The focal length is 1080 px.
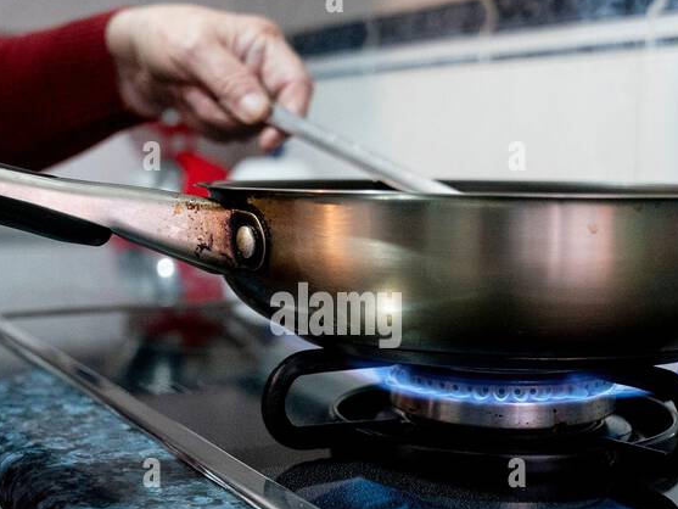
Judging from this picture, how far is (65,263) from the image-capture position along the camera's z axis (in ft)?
4.62

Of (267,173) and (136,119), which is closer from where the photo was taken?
(136,119)

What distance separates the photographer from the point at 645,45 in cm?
106

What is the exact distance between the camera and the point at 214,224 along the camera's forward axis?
475 mm

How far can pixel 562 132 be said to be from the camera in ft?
3.82

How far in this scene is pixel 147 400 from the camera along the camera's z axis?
0.60 metres

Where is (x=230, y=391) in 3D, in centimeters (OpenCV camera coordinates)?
(-7, 8, 64)

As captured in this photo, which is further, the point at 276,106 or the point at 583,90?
the point at 583,90

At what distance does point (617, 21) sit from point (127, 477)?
31.5 inches

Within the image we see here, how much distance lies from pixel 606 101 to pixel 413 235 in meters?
0.75

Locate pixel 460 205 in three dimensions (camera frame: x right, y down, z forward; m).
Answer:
(0.05, -0.02, 0.41)

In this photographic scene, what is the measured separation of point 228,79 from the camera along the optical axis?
805 millimetres

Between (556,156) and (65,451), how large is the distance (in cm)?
79

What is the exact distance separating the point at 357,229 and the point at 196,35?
0.44 meters

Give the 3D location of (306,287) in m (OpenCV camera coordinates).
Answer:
(-0.01, 0.01, 0.45)

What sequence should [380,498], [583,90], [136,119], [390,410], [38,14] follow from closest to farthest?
[380,498] < [390,410] < [136,119] < [583,90] < [38,14]

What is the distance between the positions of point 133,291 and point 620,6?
566 mm

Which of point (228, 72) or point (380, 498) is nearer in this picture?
point (380, 498)

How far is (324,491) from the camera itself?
0.43 meters

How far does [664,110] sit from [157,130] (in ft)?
3.36

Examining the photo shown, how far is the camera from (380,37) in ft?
4.95

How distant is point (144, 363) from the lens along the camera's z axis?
0.72 metres

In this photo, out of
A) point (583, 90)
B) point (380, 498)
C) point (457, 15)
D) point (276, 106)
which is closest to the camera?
point (380, 498)
